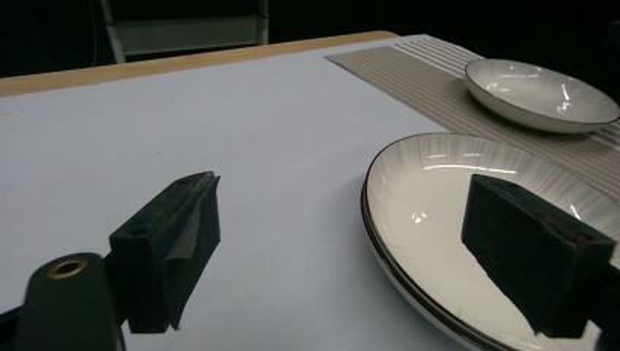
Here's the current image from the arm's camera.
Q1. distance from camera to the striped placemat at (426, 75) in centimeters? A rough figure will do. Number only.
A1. 47

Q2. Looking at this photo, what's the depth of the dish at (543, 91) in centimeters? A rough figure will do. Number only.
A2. 45

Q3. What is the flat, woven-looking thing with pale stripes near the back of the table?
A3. A placemat

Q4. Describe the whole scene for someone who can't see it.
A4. A robot's dark gripper reaches over a white-covered table, with its two jaws spread apart. Pale dishes with dark rims sit on the right, some stacked in front and another farther back on a striped mat. The background is mostly dark.

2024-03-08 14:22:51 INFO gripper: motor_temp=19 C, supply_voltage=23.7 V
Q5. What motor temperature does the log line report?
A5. 19 C

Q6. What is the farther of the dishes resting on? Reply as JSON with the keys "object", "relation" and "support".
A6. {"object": "farther dish", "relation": "on", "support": "placemat"}

